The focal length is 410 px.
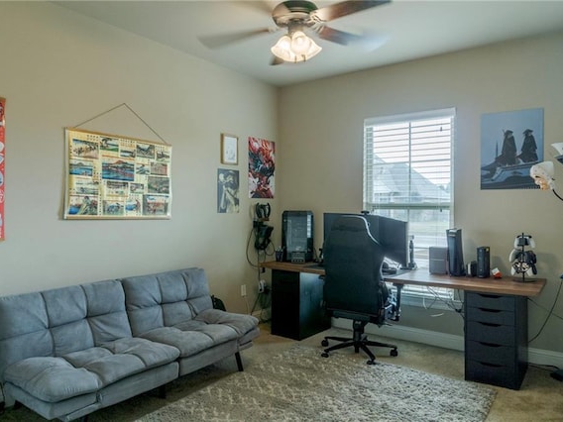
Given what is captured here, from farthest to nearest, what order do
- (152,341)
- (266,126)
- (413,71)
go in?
1. (266,126)
2. (413,71)
3. (152,341)

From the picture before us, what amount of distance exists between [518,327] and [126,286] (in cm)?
301

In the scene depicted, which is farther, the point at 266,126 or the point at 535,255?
the point at 266,126

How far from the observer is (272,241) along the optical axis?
4991mm

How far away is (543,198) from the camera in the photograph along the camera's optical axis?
11.7ft

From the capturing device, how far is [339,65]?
4336 millimetres

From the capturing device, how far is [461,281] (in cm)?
337

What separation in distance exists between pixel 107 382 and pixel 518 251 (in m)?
3.25

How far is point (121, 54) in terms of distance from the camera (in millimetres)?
3380

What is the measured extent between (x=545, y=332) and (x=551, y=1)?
2.62m

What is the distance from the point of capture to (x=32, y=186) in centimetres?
279

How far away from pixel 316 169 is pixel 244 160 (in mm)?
872

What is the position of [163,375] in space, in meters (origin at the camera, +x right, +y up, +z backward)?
(-0.78, -1.08, -2.65)

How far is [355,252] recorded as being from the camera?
3.45m

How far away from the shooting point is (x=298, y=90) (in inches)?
197

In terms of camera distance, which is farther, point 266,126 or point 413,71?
point 266,126

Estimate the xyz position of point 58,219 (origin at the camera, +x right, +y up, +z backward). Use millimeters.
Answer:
(-1638, -62, -2957)

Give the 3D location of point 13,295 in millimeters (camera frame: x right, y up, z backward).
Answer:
(-1745, -551, -2604)

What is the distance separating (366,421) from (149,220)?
2.35 m

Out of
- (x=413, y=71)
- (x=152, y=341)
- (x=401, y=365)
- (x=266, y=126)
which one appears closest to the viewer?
(x=152, y=341)

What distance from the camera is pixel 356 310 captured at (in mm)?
3508

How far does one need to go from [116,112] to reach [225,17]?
1.17 meters

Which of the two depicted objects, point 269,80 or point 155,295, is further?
point 269,80
